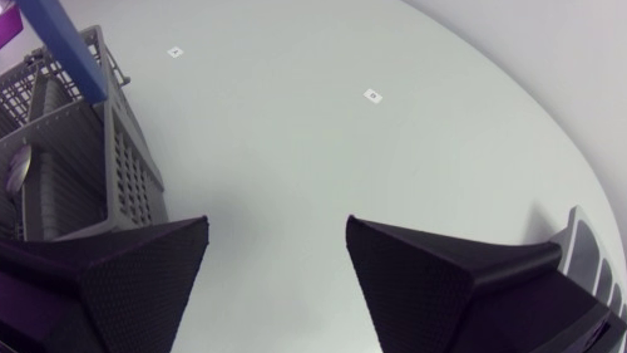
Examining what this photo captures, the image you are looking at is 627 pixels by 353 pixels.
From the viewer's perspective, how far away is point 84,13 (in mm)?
302

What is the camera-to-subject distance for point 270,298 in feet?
0.64

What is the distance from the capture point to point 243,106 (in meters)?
0.27

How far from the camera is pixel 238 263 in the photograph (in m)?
0.20

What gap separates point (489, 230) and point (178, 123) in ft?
1.07

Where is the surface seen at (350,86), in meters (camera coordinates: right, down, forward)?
(0.042, -0.098, 0.300)

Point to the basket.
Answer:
(42,177)

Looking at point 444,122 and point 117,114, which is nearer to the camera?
point 117,114

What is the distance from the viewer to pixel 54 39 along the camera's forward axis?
6.7 centimetres

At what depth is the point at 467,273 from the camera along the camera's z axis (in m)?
0.05

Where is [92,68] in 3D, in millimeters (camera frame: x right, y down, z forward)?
(-98, -47, 92)

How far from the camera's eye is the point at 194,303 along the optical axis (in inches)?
7.16

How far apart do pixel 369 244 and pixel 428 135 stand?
232 millimetres

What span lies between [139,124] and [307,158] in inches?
6.48

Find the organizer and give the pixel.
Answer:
(587, 246)

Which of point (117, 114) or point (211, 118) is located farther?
point (211, 118)

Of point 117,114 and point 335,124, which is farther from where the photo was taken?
point 335,124

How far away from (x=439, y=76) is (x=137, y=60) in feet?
1.27

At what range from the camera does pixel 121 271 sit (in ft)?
0.15
